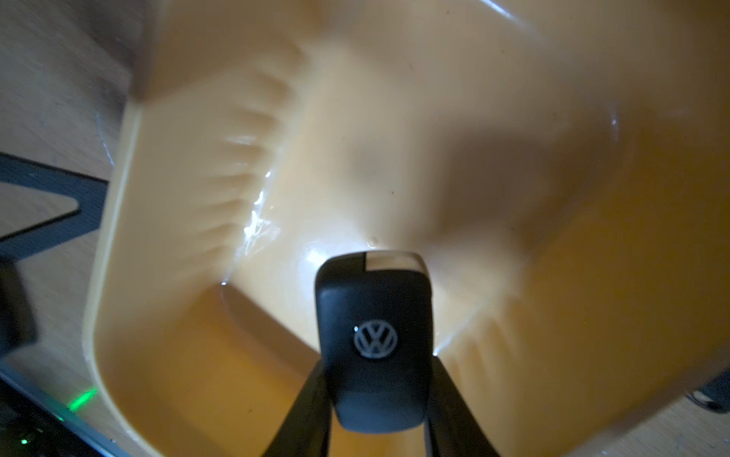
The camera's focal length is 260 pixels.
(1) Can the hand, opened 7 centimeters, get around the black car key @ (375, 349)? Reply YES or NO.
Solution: YES
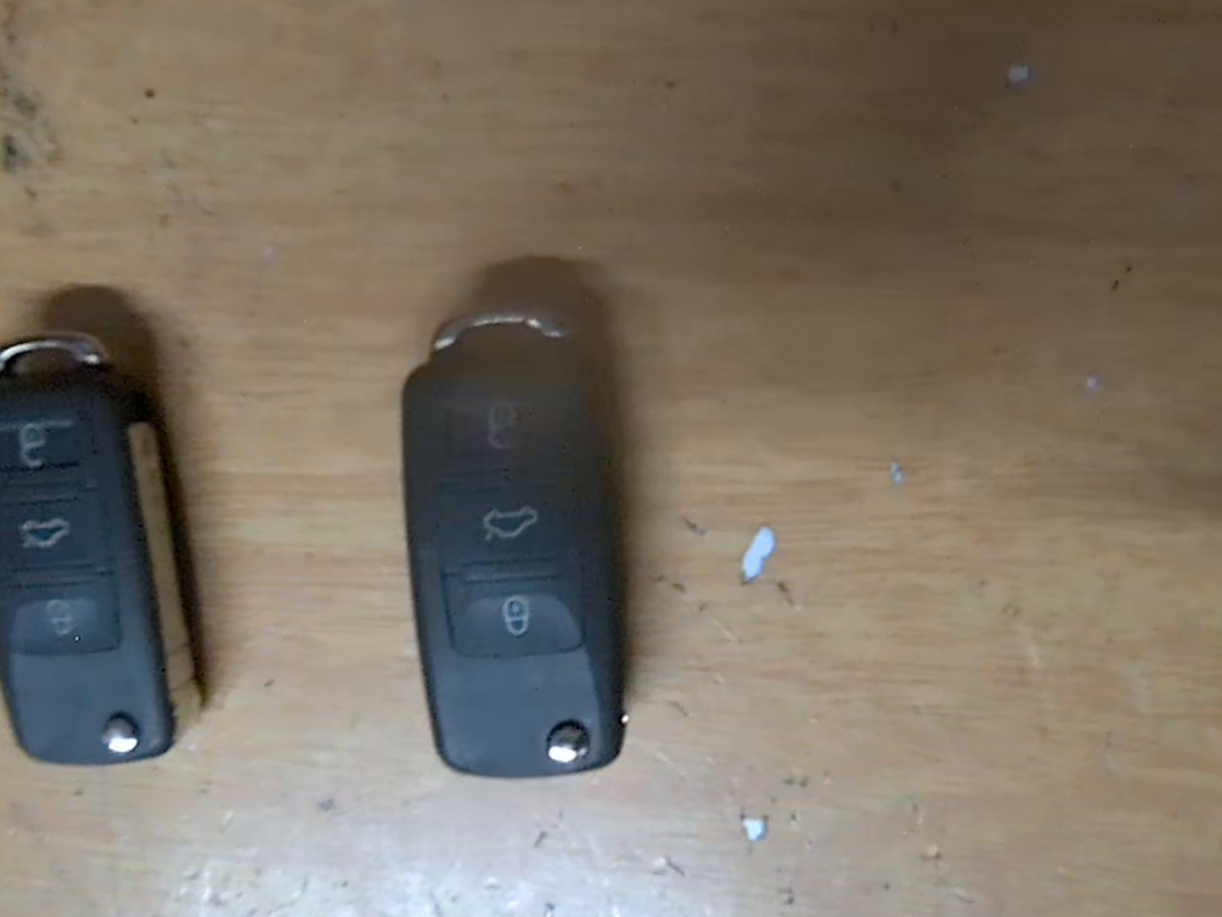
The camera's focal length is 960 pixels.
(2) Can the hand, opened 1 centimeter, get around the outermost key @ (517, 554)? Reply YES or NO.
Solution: NO
